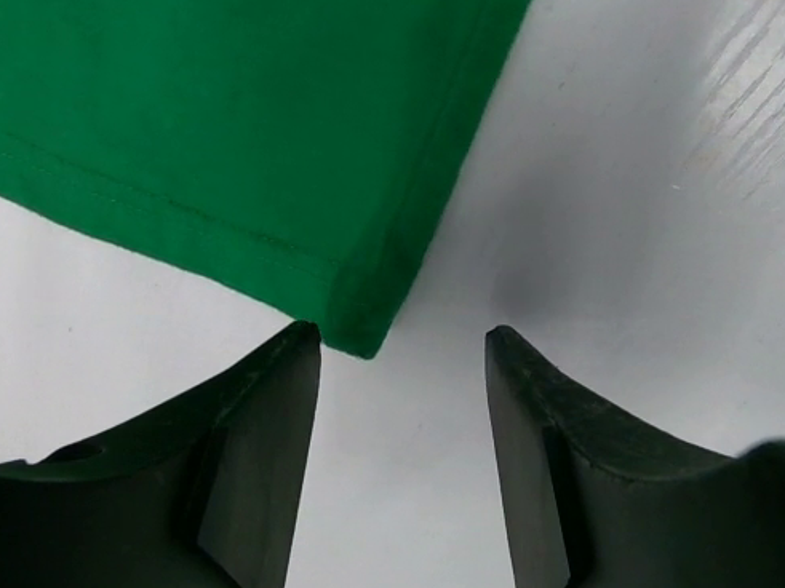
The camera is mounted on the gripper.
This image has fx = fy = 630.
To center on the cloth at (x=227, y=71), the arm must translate left.
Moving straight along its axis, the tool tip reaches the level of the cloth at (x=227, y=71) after 4.1 cm.
